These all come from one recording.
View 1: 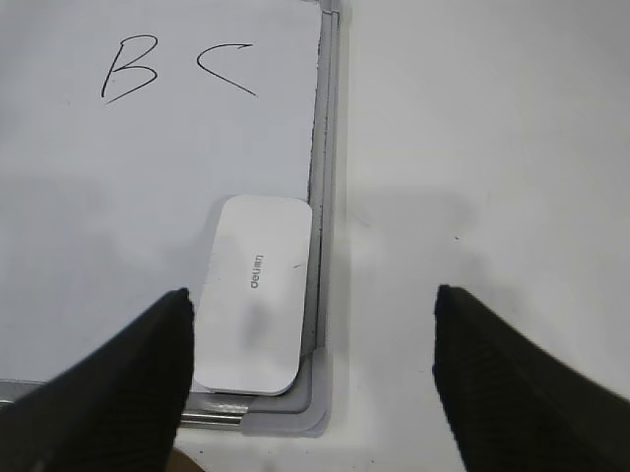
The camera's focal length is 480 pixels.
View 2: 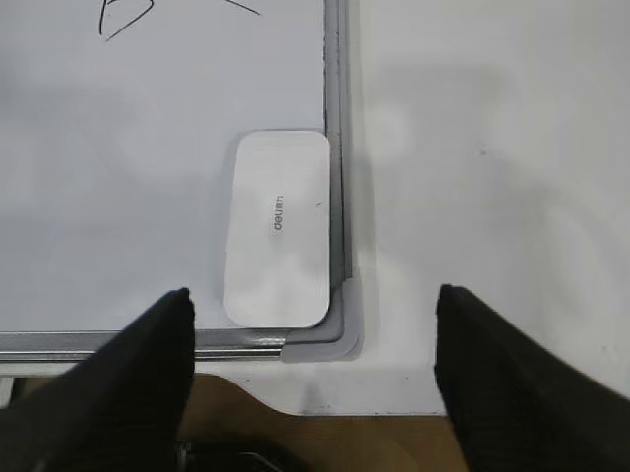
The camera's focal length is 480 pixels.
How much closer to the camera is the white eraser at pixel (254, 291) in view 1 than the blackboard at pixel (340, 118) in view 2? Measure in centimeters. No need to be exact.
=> 7 centimeters.
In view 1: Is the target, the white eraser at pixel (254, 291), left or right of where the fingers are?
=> Left.
